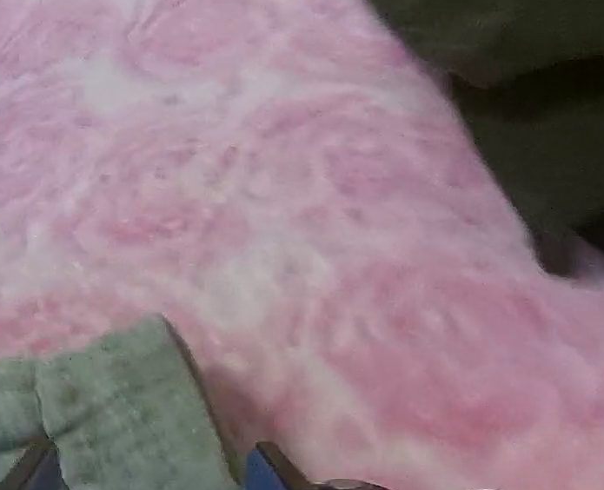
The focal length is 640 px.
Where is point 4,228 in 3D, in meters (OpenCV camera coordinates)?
(-0.180, -0.012, 0.369)

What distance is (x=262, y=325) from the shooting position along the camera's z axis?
0.28 meters

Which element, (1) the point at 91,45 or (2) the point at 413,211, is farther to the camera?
(1) the point at 91,45

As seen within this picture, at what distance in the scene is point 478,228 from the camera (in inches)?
10.79

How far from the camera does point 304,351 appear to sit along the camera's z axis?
263 mm

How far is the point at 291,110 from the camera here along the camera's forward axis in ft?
1.14

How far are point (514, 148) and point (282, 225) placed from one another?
0.11 meters

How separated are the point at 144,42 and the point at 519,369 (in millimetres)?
334

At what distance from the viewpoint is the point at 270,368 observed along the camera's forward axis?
0.26 metres

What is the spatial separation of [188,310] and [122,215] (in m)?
0.09

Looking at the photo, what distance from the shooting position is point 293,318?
27.3 cm

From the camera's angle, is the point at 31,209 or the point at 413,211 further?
the point at 31,209

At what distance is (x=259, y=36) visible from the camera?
40.0 centimetres

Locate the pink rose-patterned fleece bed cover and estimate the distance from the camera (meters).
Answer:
(119, 116), 0.395 meters

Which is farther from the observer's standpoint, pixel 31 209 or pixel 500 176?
pixel 31 209

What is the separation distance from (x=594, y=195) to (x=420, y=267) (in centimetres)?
8.5

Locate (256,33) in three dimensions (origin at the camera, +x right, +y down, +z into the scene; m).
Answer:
(-0.024, -0.135, 0.402)

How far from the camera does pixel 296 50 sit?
37.9 cm

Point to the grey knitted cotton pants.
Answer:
[129,420]
